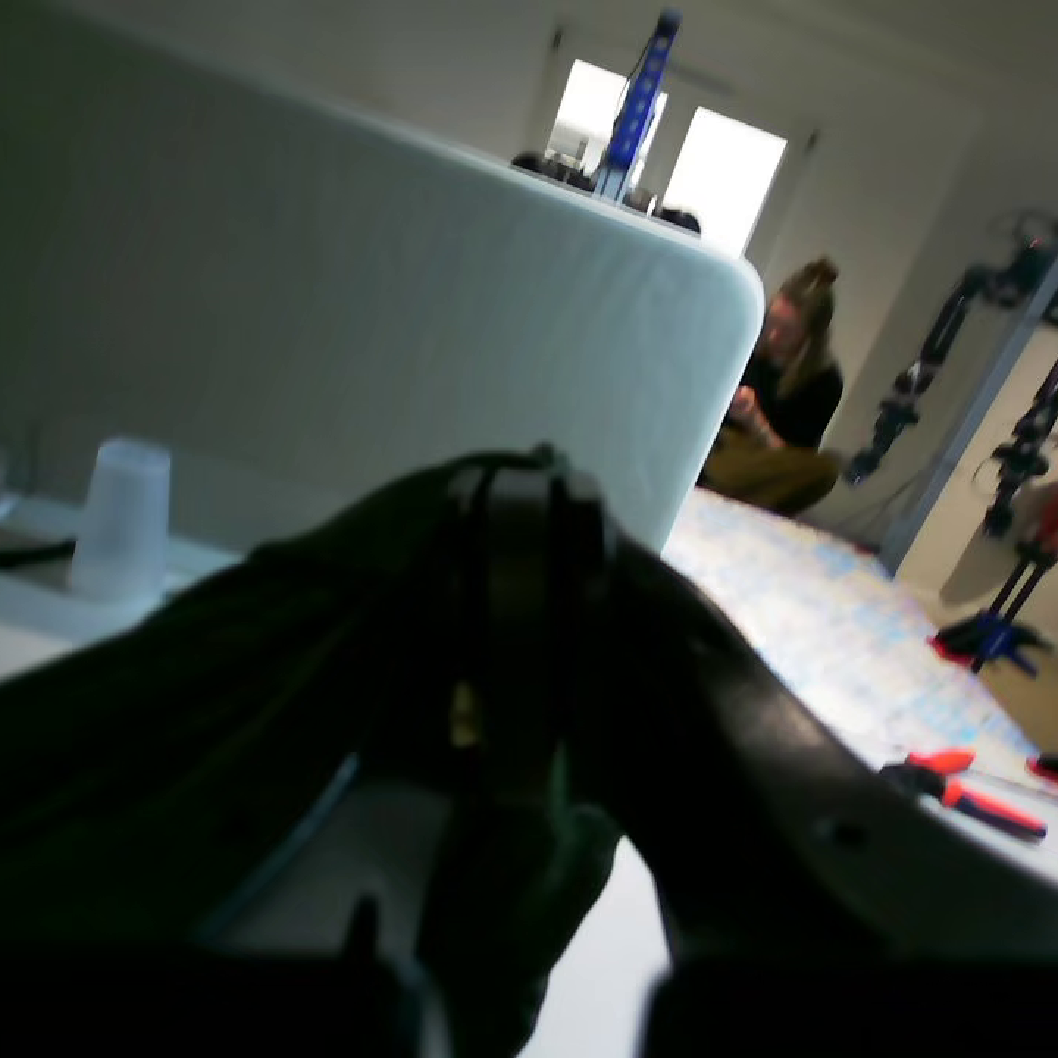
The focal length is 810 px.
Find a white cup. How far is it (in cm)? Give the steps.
Pixel: (113, 575)
Endpoints: (110, 600), (147, 442)
Apparent span = √((147 − 110)² + (600 − 442)²) = 162 px
Actual span ≈ 14.4 cm
Depth = focal length × actual span ÷ apparent span = 810 × 14.4 ÷ 162 = 72.0 cm
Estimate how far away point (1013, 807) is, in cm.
96.0
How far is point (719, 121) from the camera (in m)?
3.30
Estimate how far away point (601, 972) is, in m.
0.55
